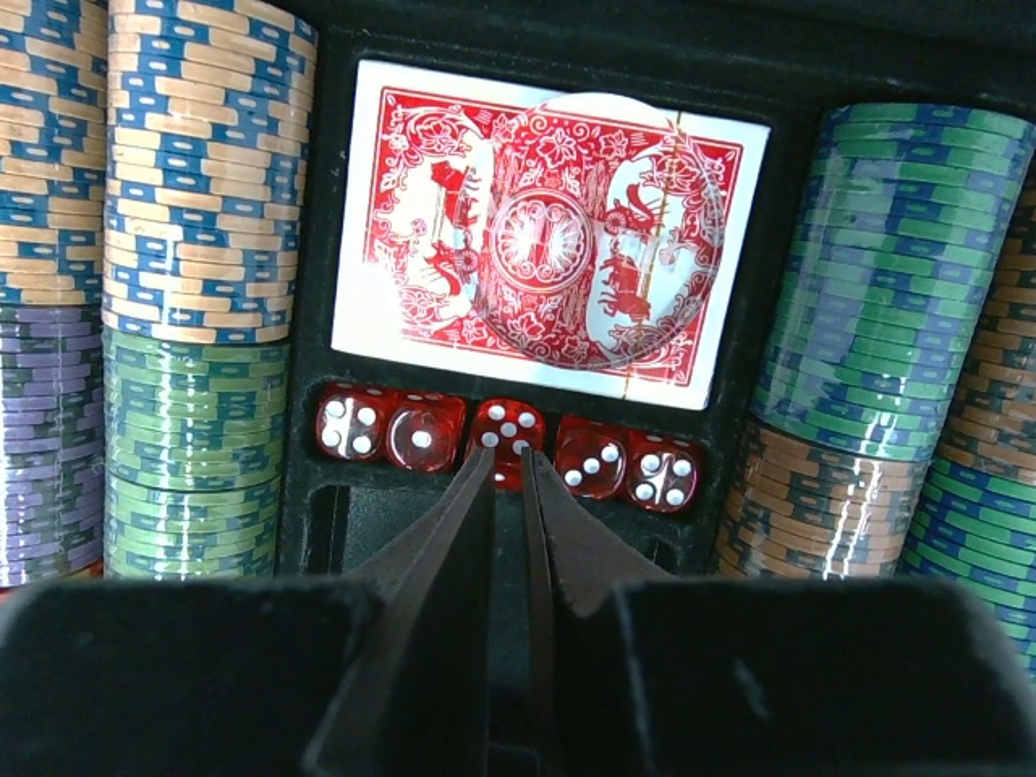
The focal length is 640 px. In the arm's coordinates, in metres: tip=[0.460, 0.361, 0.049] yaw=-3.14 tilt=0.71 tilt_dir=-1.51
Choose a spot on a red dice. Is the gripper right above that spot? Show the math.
Red dice: at (591, 457)
Going straight down, the gripper lands at: (507, 461)
Gap right in the image ≈ 0.021 m
Gap up in the image ≈ 0.000 m
Image right, in the arm's axes = (cos(yaw), sin(yaw)) = (cos(-3.14), sin(-3.14)) = (-1.000, -0.002)
Image up, in the arm's axes = (-sin(yaw), cos(yaw)) = (0.002, -1.000)
Move = gap right × image right + gap up × image up = 0.021 × (-1.000, -0.002) + 0.000 × (0.002, -1.000) = (-0.021, 0.000) m
Target = tip + move = (0.460, 0.361) + (-0.021, 0.000) = (0.439, 0.361) m
Length of the move = √((-0.021)² + 0.000²) = 0.021 m
Lined up (within 0.02 m)? 0.021 ≥ 0.02, so no
